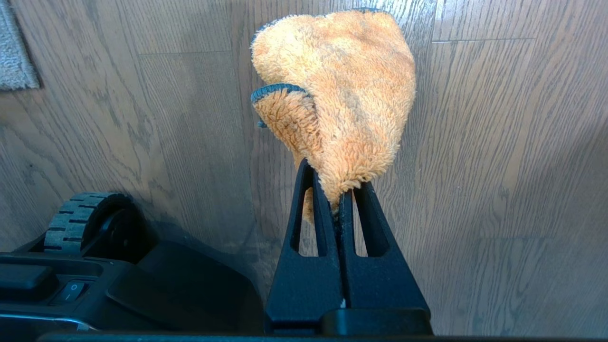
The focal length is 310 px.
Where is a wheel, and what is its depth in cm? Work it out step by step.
Location: (98, 223)
Endpoints: (51, 220), (144, 227)
Apparent size = sqrt((144 - 51)**2 + (227 - 220)**2) = 93 px
Actual size ~ 13.8 cm
Depth = focal length * actual size / apparent size = 310 * 13.8 / 93 = 46.0 cm
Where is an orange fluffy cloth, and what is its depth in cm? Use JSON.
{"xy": [334, 58], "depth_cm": 17.0}
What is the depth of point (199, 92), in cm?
42.7
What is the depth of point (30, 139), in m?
0.473
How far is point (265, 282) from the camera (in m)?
0.582
